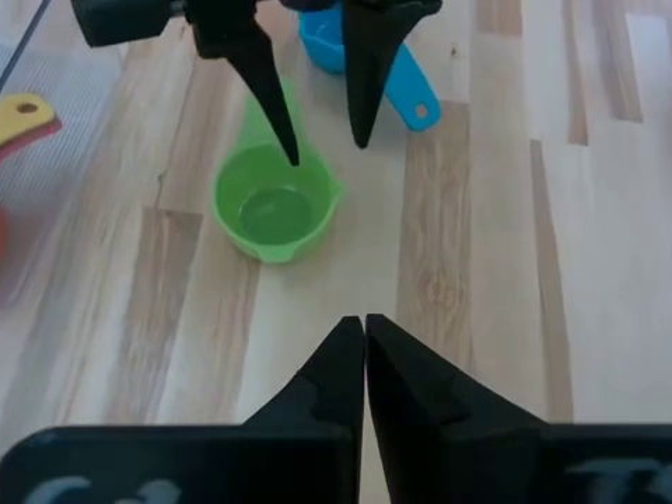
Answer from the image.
Prompt: Find the real distance, not the image one, between the spot at pixel (294, 76) and the spot at pixel (301, 182). I need it in mm. Number only.
Response: 101

Prompt: How far from the camera would you say the spot at pixel (427, 165) is, in mm? Number only.
Response: 322

Prompt: Tell me if the spot at pixel (301, 182) is nearer to the camera than 700 mm.
Response: yes

